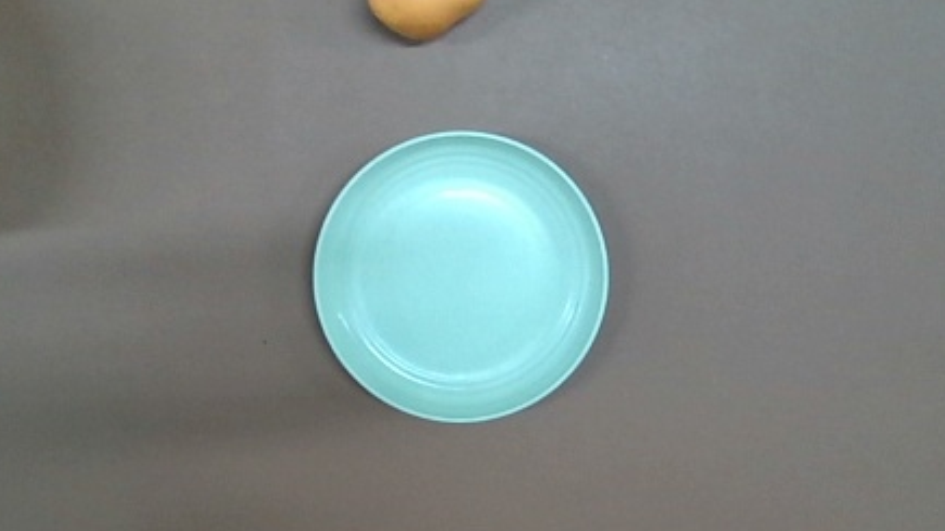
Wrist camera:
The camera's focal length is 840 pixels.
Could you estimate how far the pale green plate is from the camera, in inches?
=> Approximately 22.2 in
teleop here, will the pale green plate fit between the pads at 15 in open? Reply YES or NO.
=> YES
